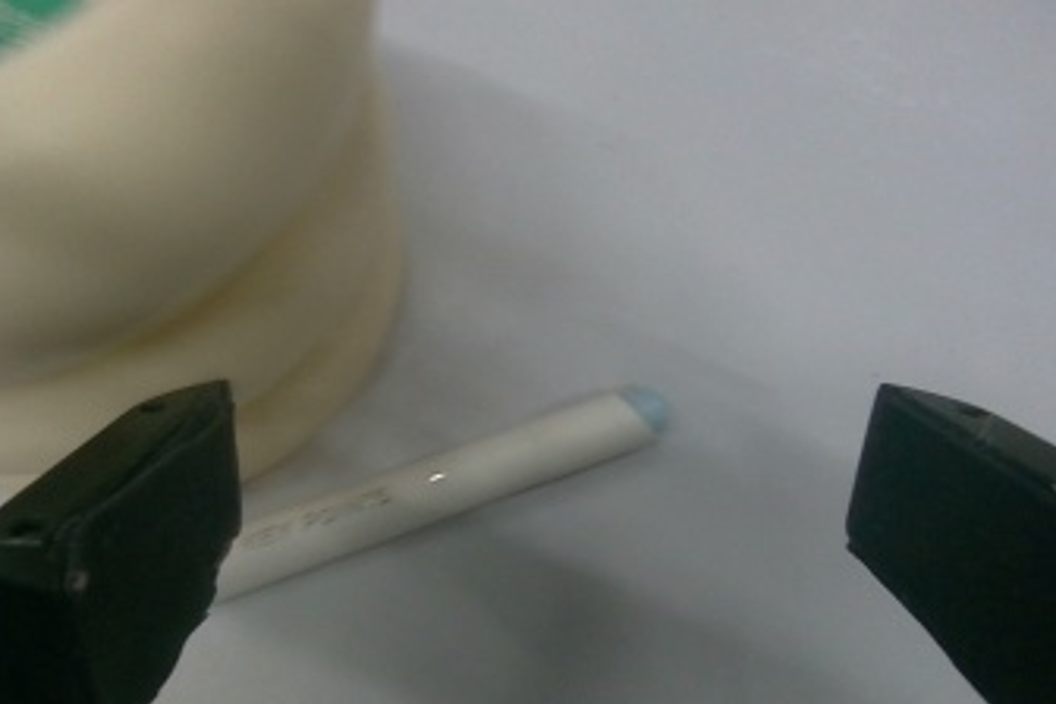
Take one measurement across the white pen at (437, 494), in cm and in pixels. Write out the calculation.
Real span ≈ 1.2 cm
Edge pixels: (424, 459), (445, 515)
Apparent span = √((445 − 424)² + (515 − 459)²) = 60 px
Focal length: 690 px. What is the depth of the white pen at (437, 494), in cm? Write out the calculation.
Depth = focal length × real span / apparent span = 690 × 1.2 / 60 = 13.8 cm
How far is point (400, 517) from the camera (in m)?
0.13
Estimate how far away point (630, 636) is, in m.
0.13
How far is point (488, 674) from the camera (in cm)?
13.1
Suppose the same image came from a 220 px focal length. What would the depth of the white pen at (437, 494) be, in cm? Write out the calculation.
Depth = focal length × real span / apparent span = 220 × 1.2 / 60 = 4.4 cm
